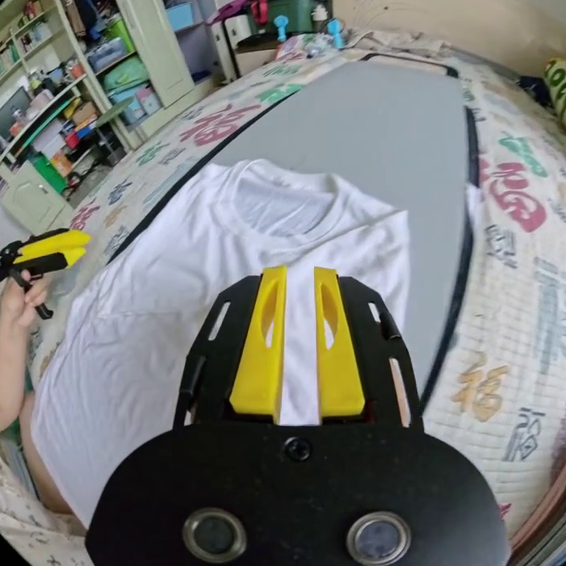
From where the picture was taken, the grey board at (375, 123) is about 40.7 centimetres away.
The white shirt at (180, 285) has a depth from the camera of 32.3 centimetres.
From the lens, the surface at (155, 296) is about 32.6 centimetres away.
